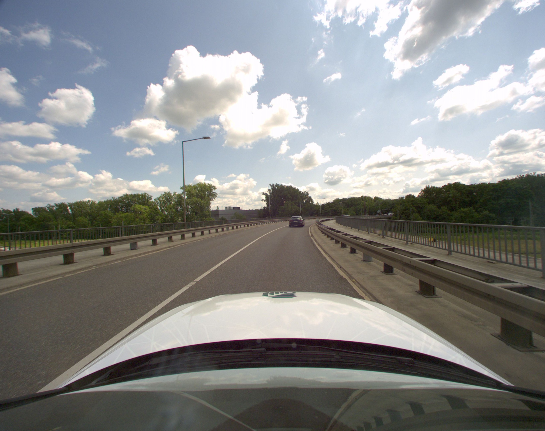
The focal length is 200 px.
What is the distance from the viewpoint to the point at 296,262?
21.9ft

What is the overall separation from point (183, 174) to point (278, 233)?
10.3m

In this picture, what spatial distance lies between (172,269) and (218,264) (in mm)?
1286

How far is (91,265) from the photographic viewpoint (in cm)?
629

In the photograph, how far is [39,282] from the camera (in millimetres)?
4760

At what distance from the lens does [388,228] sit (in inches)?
410

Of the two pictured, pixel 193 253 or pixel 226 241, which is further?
pixel 226 241

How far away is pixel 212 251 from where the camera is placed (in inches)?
356

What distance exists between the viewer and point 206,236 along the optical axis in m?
15.0

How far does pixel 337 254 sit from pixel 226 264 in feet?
13.0

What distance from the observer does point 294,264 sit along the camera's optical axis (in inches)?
254

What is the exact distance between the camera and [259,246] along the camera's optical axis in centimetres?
1013

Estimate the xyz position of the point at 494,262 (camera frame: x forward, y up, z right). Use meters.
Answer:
(5.23, -1.22, 5.59)

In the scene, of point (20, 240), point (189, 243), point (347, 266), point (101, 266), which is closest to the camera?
point (347, 266)

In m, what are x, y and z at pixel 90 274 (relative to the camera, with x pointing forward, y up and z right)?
(5.49, -1.59, -5.00)

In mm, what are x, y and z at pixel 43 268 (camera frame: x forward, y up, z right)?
(5882, -1532, -6725)

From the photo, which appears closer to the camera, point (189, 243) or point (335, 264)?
point (335, 264)

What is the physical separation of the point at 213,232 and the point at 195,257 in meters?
12.1

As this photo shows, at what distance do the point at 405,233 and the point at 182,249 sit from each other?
10102mm

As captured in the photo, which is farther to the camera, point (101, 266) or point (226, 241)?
point (226, 241)

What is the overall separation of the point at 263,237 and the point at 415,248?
8944 millimetres

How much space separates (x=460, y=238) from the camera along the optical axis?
5992 mm

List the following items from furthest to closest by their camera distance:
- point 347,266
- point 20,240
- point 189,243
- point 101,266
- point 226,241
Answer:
point 226,241, point 189,243, point 20,240, point 101,266, point 347,266
